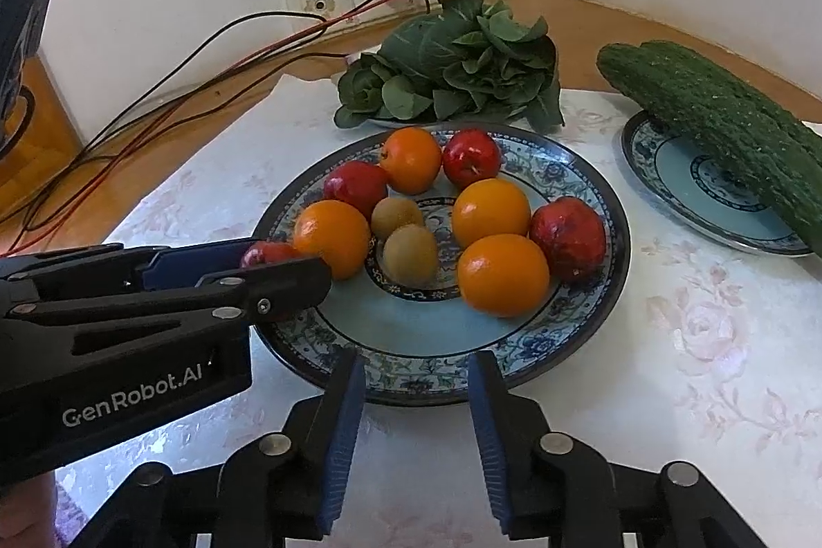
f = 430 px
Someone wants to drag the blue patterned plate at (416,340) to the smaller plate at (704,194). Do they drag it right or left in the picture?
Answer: right
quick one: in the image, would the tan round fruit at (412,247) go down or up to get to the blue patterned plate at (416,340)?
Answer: down
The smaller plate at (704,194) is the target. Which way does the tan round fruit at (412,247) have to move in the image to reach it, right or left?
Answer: right
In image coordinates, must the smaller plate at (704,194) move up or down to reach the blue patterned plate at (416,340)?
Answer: down
